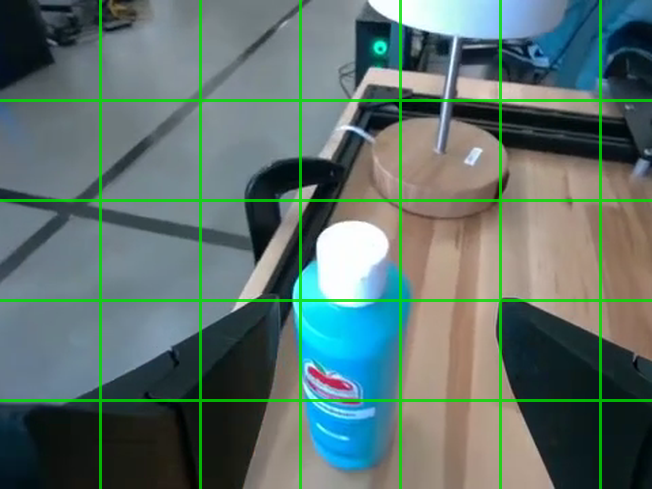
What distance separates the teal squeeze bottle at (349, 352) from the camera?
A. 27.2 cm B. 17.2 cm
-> B. 17.2 cm
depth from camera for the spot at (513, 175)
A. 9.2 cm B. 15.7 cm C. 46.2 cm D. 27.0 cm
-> C. 46.2 cm
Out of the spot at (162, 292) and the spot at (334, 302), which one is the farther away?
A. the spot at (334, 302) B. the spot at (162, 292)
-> B. the spot at (162, 292)
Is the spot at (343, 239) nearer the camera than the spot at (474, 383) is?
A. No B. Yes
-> B. Yes
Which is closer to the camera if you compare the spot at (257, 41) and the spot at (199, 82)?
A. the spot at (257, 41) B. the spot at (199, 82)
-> B. the spot at (199, 82)
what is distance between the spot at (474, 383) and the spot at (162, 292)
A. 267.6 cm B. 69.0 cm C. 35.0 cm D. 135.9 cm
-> D. 135.9 cm
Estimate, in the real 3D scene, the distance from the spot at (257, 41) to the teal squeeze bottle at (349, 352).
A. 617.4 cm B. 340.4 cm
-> B. 340.4 cm
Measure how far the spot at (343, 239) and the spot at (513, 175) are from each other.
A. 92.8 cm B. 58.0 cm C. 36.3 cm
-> C. 36.3 cm
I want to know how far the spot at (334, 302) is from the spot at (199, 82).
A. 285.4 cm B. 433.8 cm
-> A. 285.4 cm
